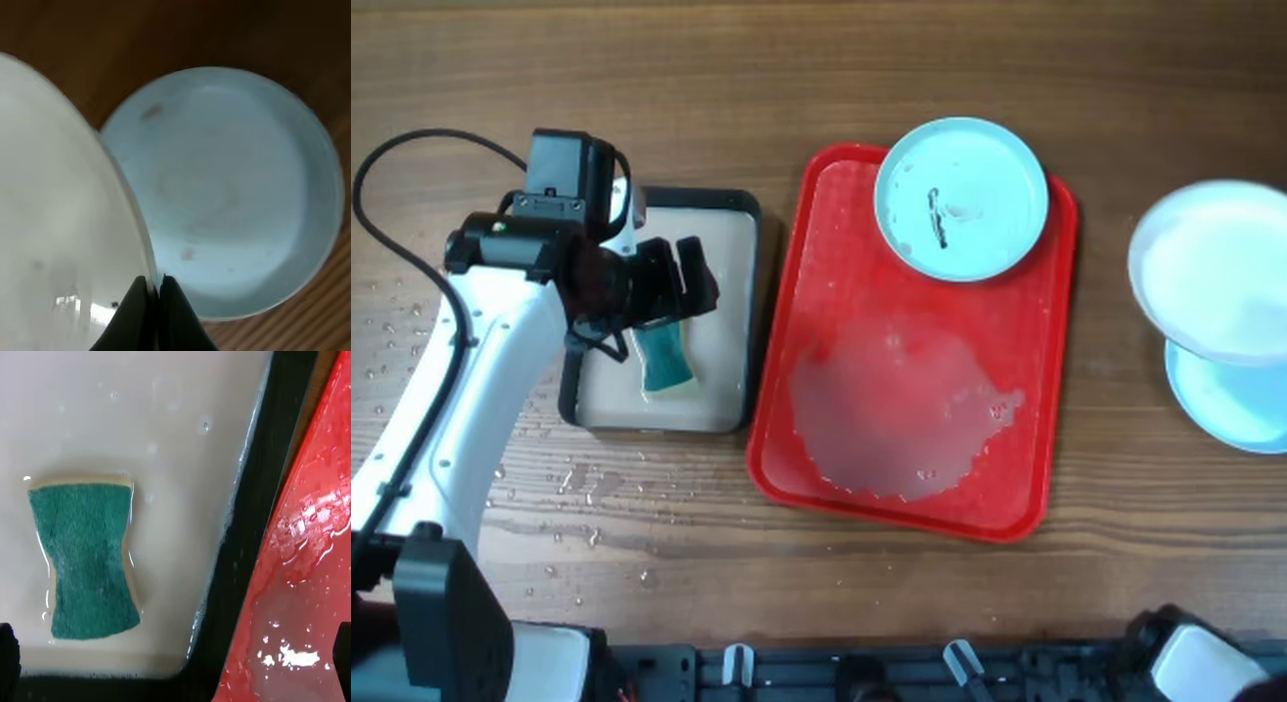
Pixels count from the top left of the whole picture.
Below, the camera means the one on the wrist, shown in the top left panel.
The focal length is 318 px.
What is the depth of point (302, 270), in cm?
22.7
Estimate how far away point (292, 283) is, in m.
0.229
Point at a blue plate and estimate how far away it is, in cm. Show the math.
Location: (237, 185)
Edge pixels: (187, 69), (284, 301)
Span in pixels = √((284 - 187)² + (301 - 69)²) = 251 px
True span ≈ 18.7 cm
Depth = focal length × true span / span in pixels = 318 × 18.7 / 251 = 23.7 cm
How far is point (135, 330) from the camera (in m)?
0.062
